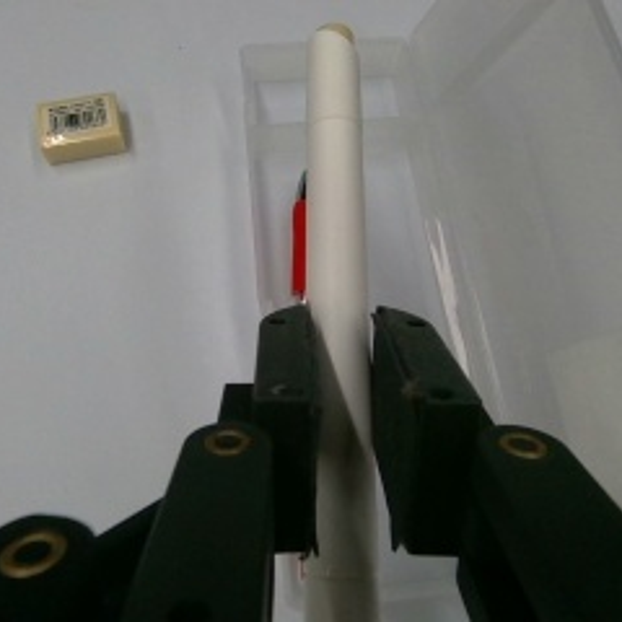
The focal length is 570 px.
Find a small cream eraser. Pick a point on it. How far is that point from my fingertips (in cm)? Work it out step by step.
Where the fingertips would meet: at (328, 343), depth: about 11.2 cm
Small cream eraser: at (81, 133), depth: about 22.5 cm
Ahead = object depth - fingertip depth = 22.5 - 11.2 = 11.3 cm
Right of the fingertips: about -9.0 cm
Down from the fingertips: about -7.8 cm
Distance = sqrt(ahead^2 + right^2 + down^2) = sqrt(11.3^2 + (-9.0)^2 + (-7.8)^2) = 16.4 cm
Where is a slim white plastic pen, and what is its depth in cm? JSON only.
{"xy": [340, 584], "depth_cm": 8.2}
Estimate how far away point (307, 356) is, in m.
0.078
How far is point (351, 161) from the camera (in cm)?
9.8
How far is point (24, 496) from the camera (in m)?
0.186
